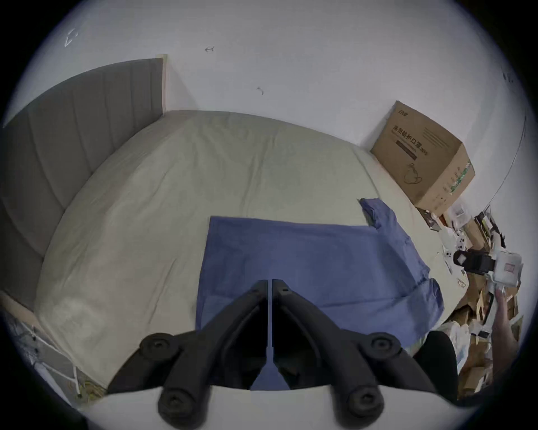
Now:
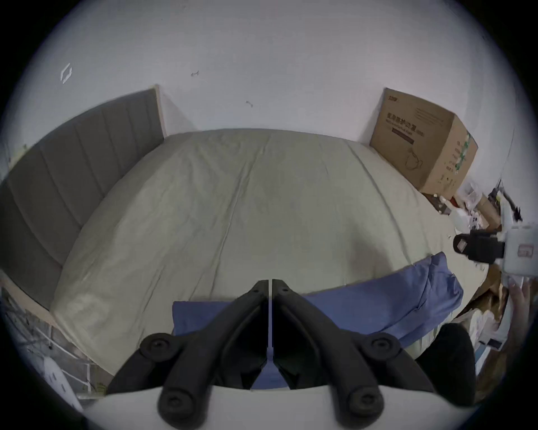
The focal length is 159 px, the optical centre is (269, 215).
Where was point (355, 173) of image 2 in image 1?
[360, 179]
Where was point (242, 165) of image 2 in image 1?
[251, 155]
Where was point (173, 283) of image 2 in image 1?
[181, 287]
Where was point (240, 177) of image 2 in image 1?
[251, 168]
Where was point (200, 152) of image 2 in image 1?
[204, 134]
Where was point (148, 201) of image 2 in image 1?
[146, 184]
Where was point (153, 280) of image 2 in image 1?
[157, 283]
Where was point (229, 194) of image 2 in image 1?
[239, 186]
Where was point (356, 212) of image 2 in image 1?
[361, 221]
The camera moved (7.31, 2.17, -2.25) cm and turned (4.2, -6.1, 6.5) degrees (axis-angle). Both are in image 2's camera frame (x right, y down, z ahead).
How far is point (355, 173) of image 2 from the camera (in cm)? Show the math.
In image 1: (360, 179)
Lens distortion: too large to triangulate
Estimated depth ≈ 60.1 cm
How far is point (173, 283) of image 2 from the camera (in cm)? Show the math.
In image 1: (181, 287)
Lens distortion: too large to triangulate
Estimated depth ≈ 24.2 cm
